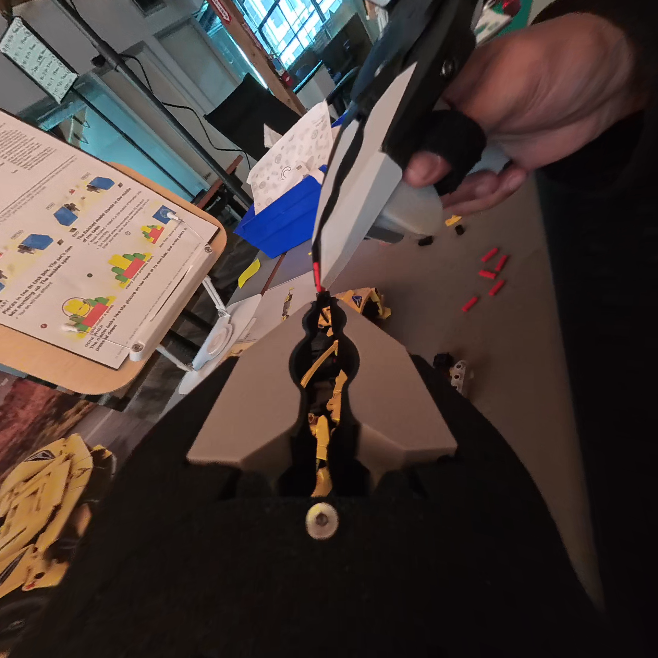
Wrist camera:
Along the camera's viewing axis, the point at column 96, row 144 is 3587 mm out.
The real-world distance between the point at column 96, row 144 and the point at column 172, row 365 is approximately 3140 mm.
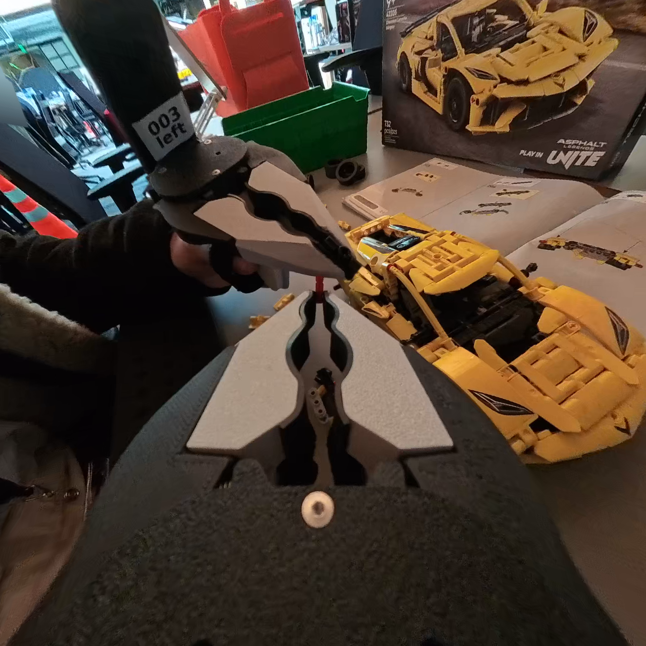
Along the camera's viewing axis, the point at column 152, row 258 is 268 mm out.
The real-world distance between the point at column 497, row 395 and the point at column 545, row 577 is approximately 126 mm.
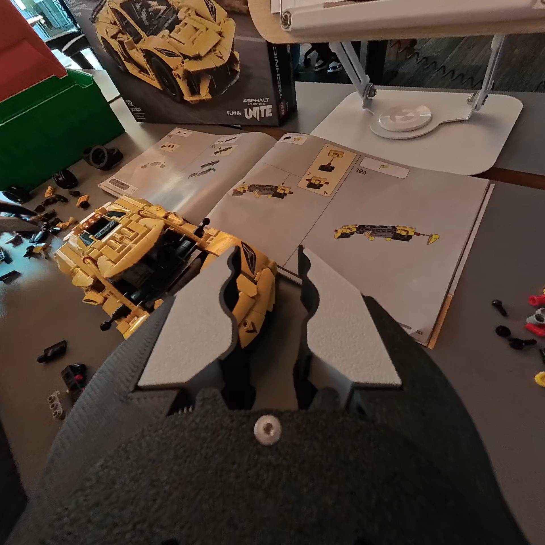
Along the camera's viewing axis, the point at column 51, row 322 is 267 mm out.
The real-world distance between the point at column 379, row 482 and the point at column 51, row 322 is approximately 357 mm.
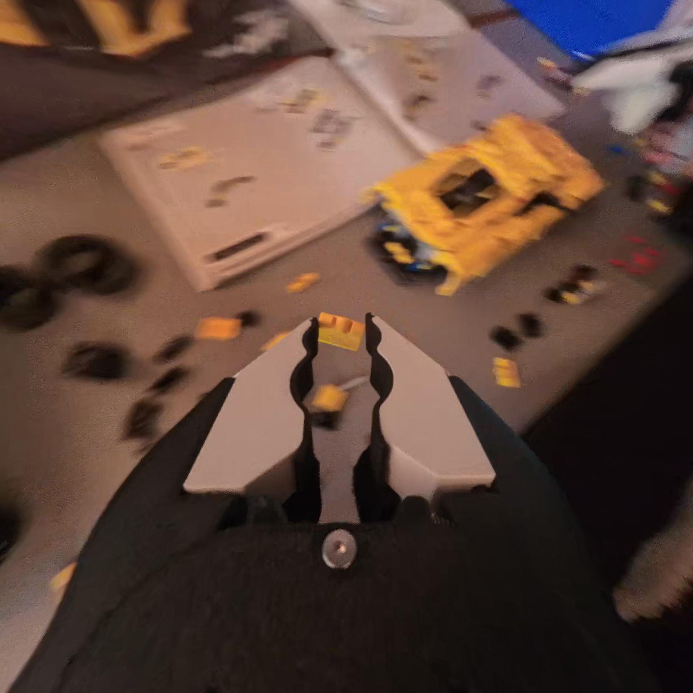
Along the camera's viewing axis, the point at column 106, row 172 is 265 mm out.
The real-world distance between the point at column 687, row 367 and the point at column 106, row 172 is approximately 556 mm.
